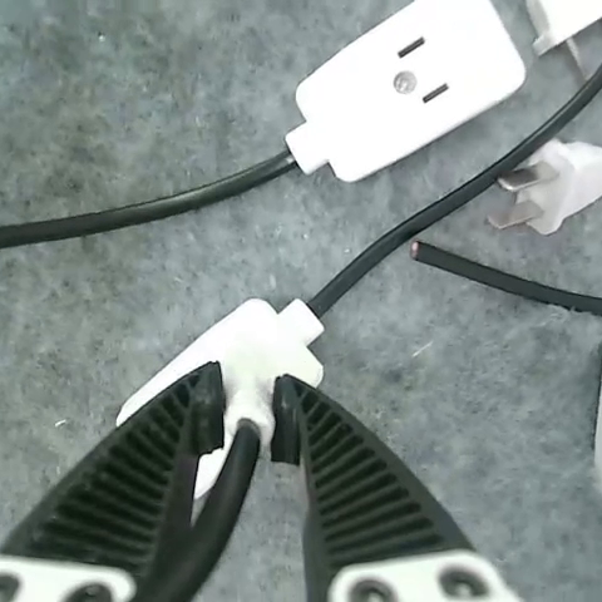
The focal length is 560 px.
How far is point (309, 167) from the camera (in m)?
0.143
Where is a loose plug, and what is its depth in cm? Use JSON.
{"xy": [563, 182], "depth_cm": 15.1}
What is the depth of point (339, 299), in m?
0.151
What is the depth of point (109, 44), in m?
0.139
